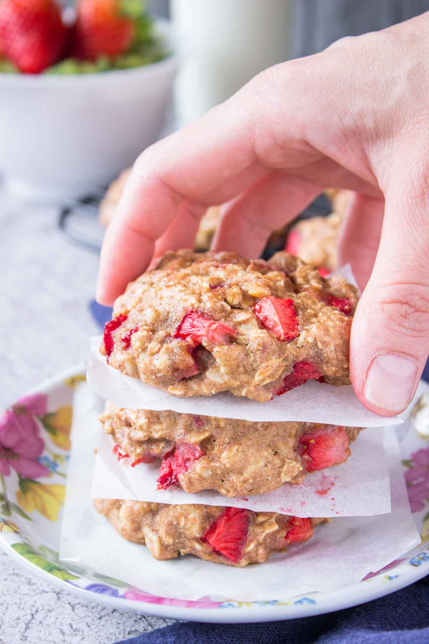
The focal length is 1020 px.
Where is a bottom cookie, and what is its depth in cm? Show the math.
Pixel: (206, 529)
Endpoints: (95, 508), (308, 539)
Size in pixels = √((308 − 95)² + (539 − 508)²) = 215 px
Physical size ≈ 6.4 cm
Depth = focal length × physical size / size in pixels = 1020 × 6.4 / 215 = 30.4 cm
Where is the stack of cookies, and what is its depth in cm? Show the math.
Pixel: (236, 359)
Endpoints: (200, 557), (249, 260)
Size in pixels = √((249 − 200)² + (557 − 260)²) = 301 px
Physical size ≈ 8.9 cm
Depth = focal length × physical size / size in pixels = 1020 × 8.9 / 301 = 30.2 cm
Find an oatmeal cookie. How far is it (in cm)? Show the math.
Pixel: (231, 326)
Endpoints: (104, 330), (351, 322)
Size in pixels = √((351 − 104)² + (330 − 322)²) = 247 px
Physical size ≈ 7.1 cm
Depth = focal length × physical size / size in pixels = 1020 × 7.1 / 247 = 29.3 cm
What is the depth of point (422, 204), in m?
0.280
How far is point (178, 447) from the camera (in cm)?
30.5
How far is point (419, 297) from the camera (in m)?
0.275
